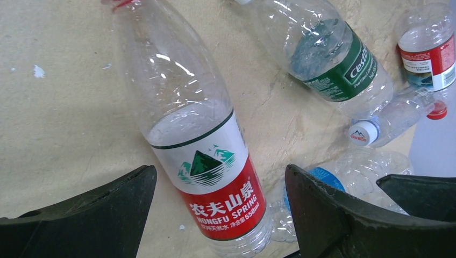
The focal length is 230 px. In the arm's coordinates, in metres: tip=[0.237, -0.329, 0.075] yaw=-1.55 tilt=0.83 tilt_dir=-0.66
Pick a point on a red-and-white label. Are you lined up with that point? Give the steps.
Red-and-white label: pixel (206, 164)
Going straight down, the gripper lands at: (219, 168)
Error right in the picture ≈ -0.009 m
Error up in the picture ≈ 0.005 m
Picture right, in the arm's axes = (cos(yaw), sin(yaw)) = (cos(-1.55), sin(-1.55)) = (0.021, -1.000)
Picture up, in the arm's axes = (-sin(yaw), cos(yaw)) = (1.000, 0.021)
Move = error right × picture right + error up × picture up = -0.009 × (0.021, -1.000) + 0.005 × (1.000, 0.021) = (0.005, 0.009) m
New position = tip + move = (0.237, -0.329) + (0.005, 0.009) = (0.242, -0.320) m
Length of the move = √(0.005² + 0.009²) = 0.010 m
Lined up (within 0.02 m)? 0.010 < 0.02, so yes
